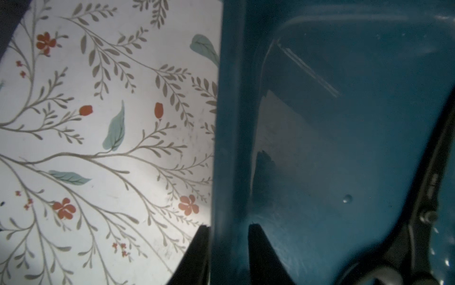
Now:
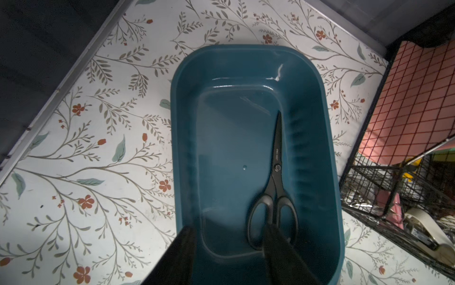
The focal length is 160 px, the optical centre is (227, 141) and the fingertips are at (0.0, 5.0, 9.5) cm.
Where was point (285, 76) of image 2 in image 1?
out of view
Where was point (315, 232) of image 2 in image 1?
out of view
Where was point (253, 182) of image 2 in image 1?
[358, 230]
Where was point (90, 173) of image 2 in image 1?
[69, 163]
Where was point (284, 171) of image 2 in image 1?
[439, 221]
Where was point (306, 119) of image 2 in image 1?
out of view
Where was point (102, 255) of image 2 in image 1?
out of view
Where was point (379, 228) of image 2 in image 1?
out of view
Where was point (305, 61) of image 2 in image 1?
out of view
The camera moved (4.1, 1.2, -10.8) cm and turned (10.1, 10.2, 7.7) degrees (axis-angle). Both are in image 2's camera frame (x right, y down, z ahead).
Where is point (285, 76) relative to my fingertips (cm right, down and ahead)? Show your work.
Match in image 1: out of view, so can't triangulate
Depth by eye ≈ 21.8 cm
Right of the camera ≈ 7.9 cm
Down from the camera ≈ -8.4 cm
From the fingertips = (right, down, depth) - fingertips = (7.9, -8.4, 21.8) - (0.0, 5.0, 9.5) = (7.9, -13.4, 12.3) cm
If I closed now, would that point be between the fingertips? no
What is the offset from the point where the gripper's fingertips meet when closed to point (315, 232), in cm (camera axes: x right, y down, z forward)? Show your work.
Match in image 1: out of view, so can't triangulate
Depth by eye ≈ 19.6 cm
Right of the camera ≈ 10.9 cm
Down from the camera ≈ 10.4 cm
From the fingertips = (right, down, depth) - fingertips = (10.9, 10.4, 19.6) - (0.0, 5.0, 9.5) = (10.9, 5.4, 10.1) cm
If I closed now, would that point be between the fingertips? no
